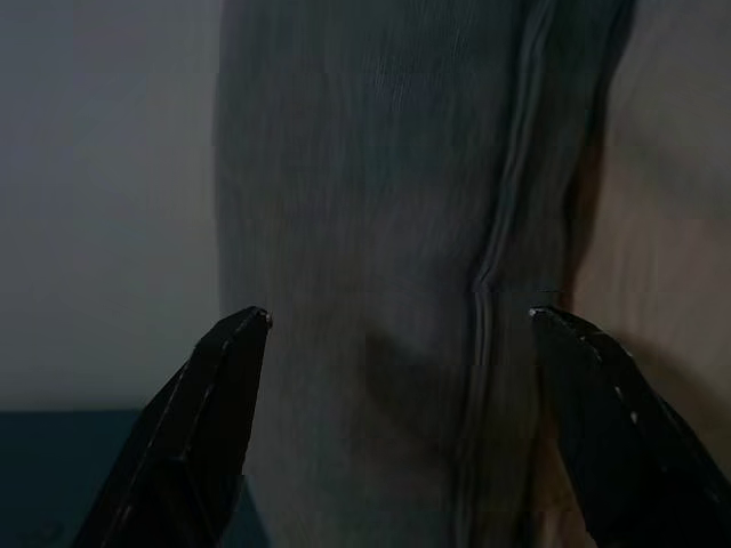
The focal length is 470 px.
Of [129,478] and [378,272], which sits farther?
[378,272]

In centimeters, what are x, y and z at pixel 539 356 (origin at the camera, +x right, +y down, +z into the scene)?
(4.0, 2.0, 10.8)

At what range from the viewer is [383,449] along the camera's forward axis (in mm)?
149

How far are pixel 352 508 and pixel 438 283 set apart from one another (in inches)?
3.25

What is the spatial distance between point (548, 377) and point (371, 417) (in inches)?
2.49

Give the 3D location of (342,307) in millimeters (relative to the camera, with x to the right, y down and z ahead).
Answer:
(-9, 11, 150)

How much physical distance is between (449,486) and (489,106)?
11.4cm

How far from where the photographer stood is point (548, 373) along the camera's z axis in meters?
0.10

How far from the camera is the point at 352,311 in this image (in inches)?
5.82

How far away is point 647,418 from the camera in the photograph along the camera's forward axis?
0.236ft

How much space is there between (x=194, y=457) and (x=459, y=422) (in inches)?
3.60

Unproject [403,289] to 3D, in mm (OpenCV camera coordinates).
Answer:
(10, 5, 139)

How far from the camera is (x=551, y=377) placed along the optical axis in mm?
103

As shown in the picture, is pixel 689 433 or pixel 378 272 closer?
pixel 689 433

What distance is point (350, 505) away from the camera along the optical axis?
15.5 cm

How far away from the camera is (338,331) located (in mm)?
151

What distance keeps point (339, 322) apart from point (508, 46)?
3.66 inches

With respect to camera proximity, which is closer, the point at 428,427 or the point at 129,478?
the point at 129,478

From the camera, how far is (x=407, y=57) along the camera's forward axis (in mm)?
129

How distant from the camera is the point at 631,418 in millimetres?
73
